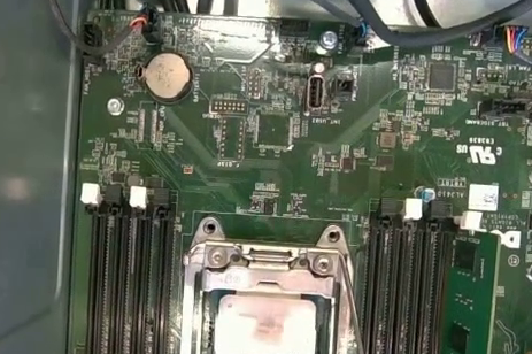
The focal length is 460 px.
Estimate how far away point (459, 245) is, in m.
0.19
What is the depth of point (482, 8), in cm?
21.6
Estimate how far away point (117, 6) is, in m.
0.22
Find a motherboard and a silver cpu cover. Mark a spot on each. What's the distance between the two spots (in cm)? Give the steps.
Motherboard: at (284, 176), depth ≈ 20.6 cm
Silver cpu cover: at (268, 300), depth ≈ 19.9 cm
Difference in the image plane ≈ 5.5 cm
Depth difference = 20.6 − 19.9 = 0.7 cm
Total distance = √(difference in the image plane² + depth difference²) = √(5.5² + 0.7²) = 5.5 cm
